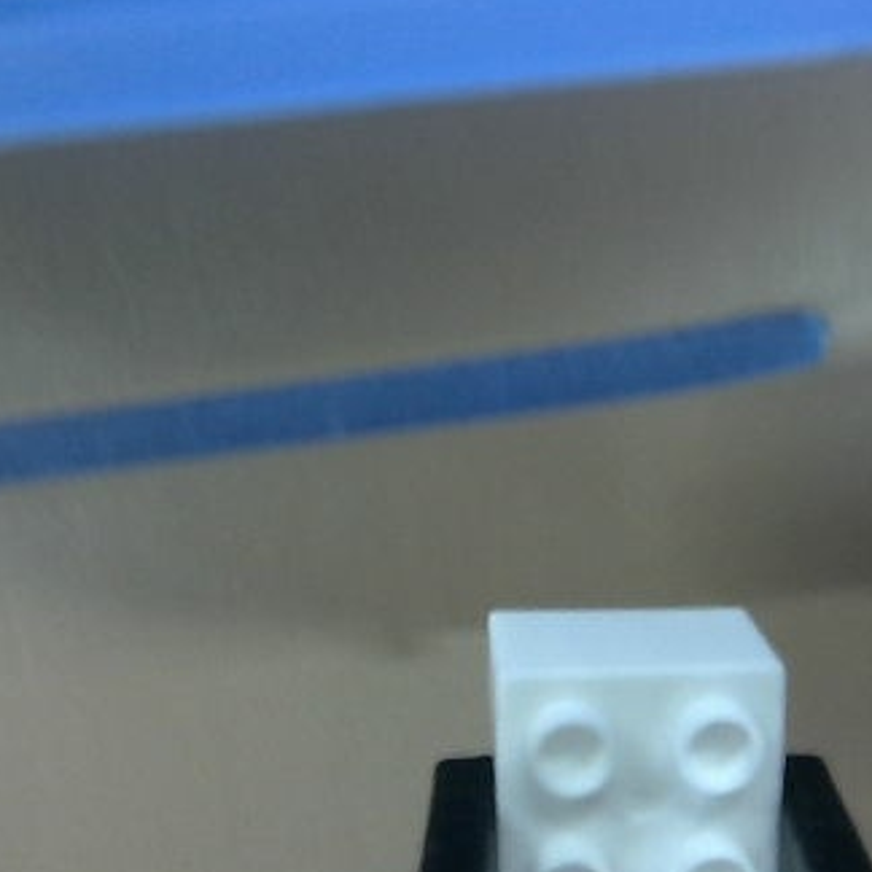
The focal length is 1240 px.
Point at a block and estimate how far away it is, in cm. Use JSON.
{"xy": [636, 717], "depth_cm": 13.8}
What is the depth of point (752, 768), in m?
0.138
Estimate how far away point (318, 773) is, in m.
0.218
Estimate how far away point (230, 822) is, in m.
0.219
